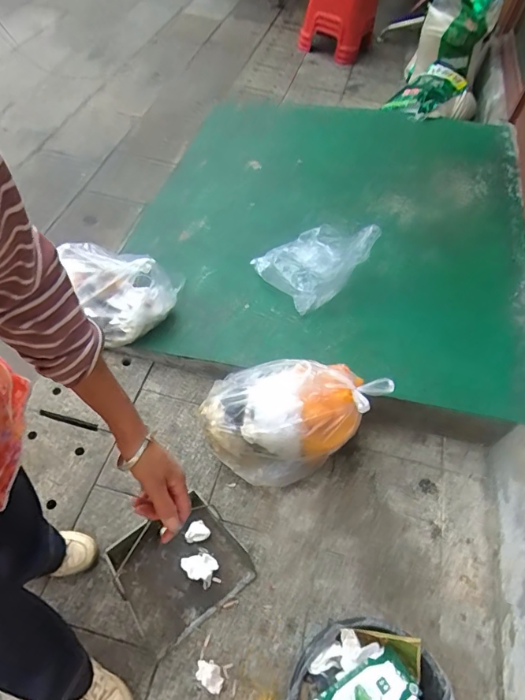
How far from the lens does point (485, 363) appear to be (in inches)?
47.38

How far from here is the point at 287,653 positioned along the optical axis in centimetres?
94.9

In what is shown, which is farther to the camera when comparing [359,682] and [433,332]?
[433,332]

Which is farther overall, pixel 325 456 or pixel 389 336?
pixel 389 336

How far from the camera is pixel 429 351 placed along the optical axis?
122.8 cm

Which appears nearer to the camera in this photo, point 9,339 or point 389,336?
point 9,339

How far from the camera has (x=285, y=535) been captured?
108.5cm

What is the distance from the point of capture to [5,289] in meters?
0.39

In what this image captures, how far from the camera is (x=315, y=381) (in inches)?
41.46

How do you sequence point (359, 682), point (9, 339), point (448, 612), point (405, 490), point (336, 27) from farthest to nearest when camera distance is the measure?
point (336, 27) → point (405, 490) → point (448, 612) → point (359, 682) → point (9, 339)

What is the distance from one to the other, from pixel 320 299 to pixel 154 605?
34.32 inches

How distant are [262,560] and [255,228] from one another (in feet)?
3.60

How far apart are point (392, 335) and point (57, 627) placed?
101.0cm

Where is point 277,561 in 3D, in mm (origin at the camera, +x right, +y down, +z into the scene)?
(34, 497, 1051)

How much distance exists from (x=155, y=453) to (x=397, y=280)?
104.2 centimetres

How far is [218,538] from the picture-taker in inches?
41.71

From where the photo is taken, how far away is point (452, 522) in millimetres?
1117

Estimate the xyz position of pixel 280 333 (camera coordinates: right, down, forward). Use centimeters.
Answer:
(5.2, -4.7, 130.3)

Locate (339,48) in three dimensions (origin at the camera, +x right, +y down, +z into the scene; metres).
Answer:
(0.395, -1.551, 2.305)

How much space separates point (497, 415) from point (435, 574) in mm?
413

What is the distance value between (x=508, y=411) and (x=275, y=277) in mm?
721

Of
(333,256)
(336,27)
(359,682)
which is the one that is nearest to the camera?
(359,682)

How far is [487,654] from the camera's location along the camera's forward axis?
3.167ft
